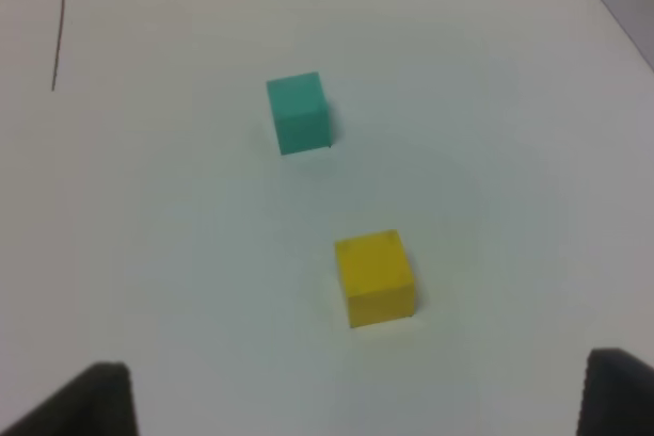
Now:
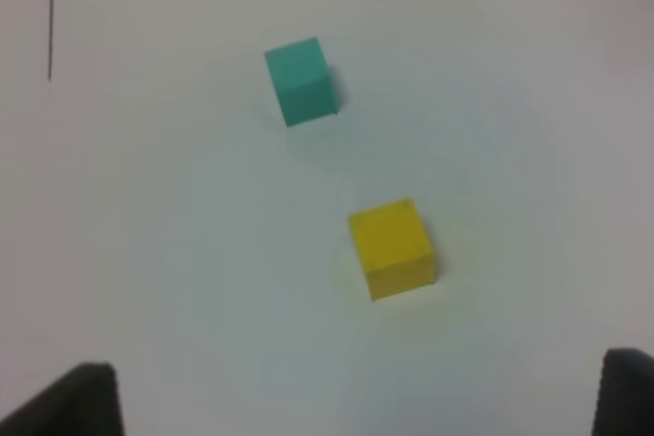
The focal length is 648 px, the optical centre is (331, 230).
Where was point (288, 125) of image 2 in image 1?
[283, 154]
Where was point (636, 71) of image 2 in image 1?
[616, 133]
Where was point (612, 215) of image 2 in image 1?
[587, 265]
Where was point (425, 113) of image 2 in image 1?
[415, 154]
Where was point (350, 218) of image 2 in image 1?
[336, 243]
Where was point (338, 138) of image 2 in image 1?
[330, 169]
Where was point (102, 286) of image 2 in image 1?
[85, 292]
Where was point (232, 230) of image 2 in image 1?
[219, 248]
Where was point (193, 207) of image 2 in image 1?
[183, 223]
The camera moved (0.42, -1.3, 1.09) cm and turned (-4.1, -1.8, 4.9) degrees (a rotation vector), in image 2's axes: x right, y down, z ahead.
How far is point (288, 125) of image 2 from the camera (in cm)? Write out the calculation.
Match in image 1: (283, 154)
Lens distortion: small
Without the rotation = (283, 154) rotated by (4.1, 1.8, -4.9) degrees = (295, 110)
Disparity in y = 110 - 125 = -15 px
Pixels from centre = 110 - 230 = -120 px
Depth = (focal length * move down - pixels from centre * move ahead) / disparity = (648 * (-1.3) - (-120) * 1.09) / (-15) = (-842.4 - (-130.8)) / (-15) = -711.6 / (-15) = 47.4 cm
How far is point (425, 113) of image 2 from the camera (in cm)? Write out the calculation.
Match in image 1: (415, 154)
Lens distortion: small
Without the rotation = (415, 154) rotated by (4.1, 1.8, -4.9) degrees = (428, 98)
Disparity in y = 98 - 113 = -15 px
Pixels from centre = 98 - 230 = -132 px
Depth = (focal length * move down - pixels from centre * move ahead) / disparity = (648 * (-1.3) - (-132) * 1.09) / (-15) = (-842.4 - (-143.88)) / (-15) = -698.52 / (-15) = 46.6 cm
